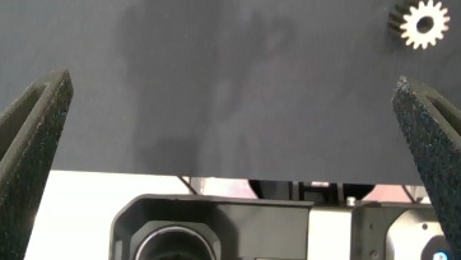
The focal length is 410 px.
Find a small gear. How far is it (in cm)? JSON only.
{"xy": [418, 21], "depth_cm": 34.9}
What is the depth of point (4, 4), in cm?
35.8
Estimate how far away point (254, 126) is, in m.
0.409
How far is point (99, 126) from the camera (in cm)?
40.5
